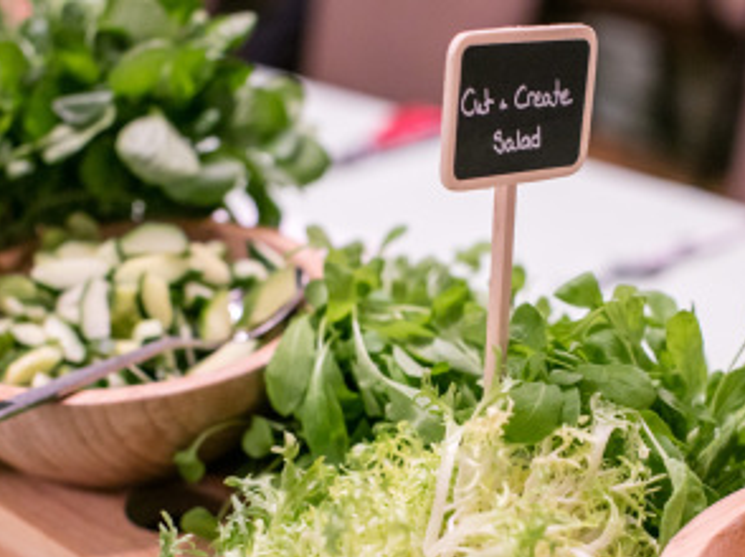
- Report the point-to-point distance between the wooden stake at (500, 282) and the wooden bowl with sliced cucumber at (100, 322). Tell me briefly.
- Somewhere around 0.284 m.
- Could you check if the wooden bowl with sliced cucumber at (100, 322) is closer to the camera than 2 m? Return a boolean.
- true
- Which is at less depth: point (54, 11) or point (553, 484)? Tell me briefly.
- Going with point (553, 484).
